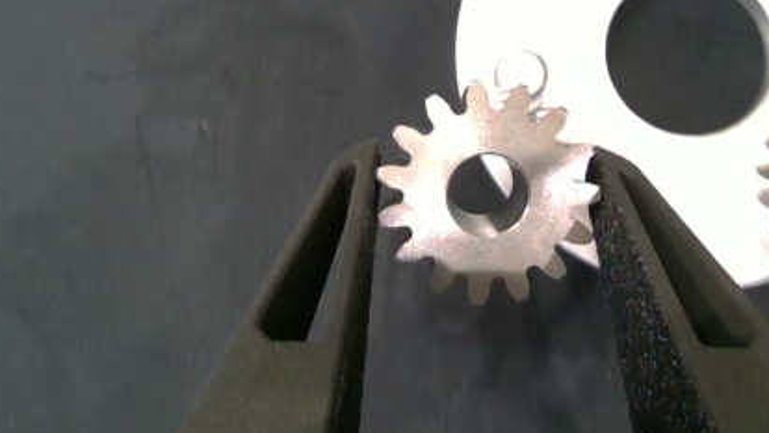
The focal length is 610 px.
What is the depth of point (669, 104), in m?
0.181
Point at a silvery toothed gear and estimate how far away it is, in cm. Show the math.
Pixel: (483, 248)
Edge pixels: (483, 87), (491, 284)
Size in pixels = √((491 − 483)² + (284 − 87)²) = 197 px
Real size ≈ 3.6 cm
Distance = focal length × real size ÷ size in pixels = 610 × 3.6 ÷ 197 = 11.1 cm
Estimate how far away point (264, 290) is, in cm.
8.2
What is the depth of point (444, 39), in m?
0.188
